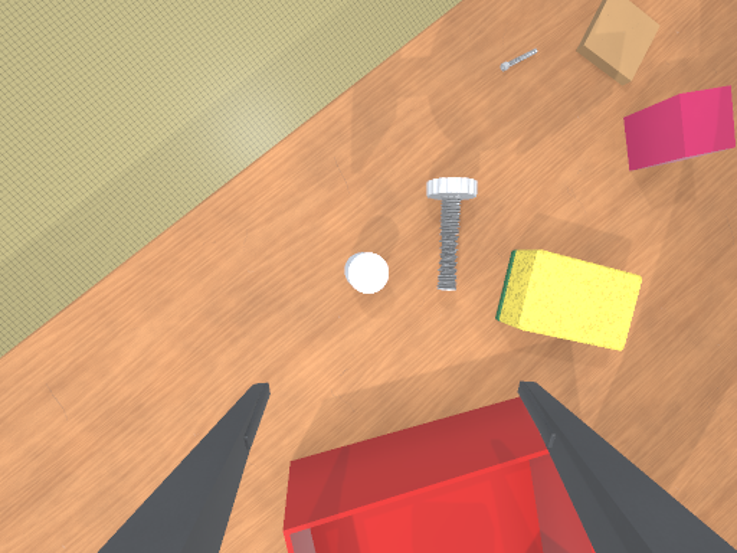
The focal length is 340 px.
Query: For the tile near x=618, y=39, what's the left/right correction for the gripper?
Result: right: 20.2 cm
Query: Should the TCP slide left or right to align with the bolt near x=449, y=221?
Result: right
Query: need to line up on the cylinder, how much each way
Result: left: 1.2 cm, up: 0.4 cm
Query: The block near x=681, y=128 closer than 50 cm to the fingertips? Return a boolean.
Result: true
